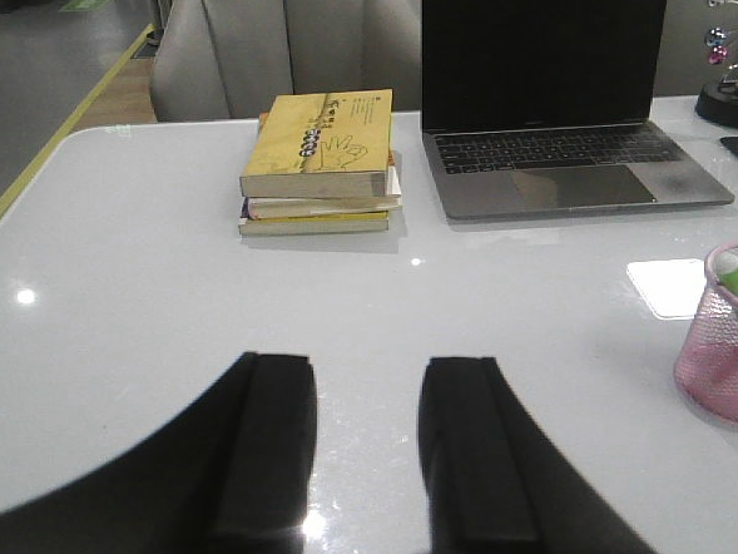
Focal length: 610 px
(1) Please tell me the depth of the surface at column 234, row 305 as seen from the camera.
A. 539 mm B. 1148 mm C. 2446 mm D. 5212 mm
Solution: A. 539 mm
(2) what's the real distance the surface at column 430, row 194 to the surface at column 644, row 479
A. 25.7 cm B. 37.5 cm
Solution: B. 37.5 cm
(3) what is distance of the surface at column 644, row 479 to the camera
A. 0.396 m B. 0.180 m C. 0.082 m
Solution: A. 0.396 m
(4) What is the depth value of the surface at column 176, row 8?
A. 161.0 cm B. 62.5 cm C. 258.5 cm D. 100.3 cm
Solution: D. 100.3 cm
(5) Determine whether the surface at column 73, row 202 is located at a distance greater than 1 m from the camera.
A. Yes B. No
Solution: B. No
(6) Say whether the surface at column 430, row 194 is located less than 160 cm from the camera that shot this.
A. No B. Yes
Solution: B. Yes
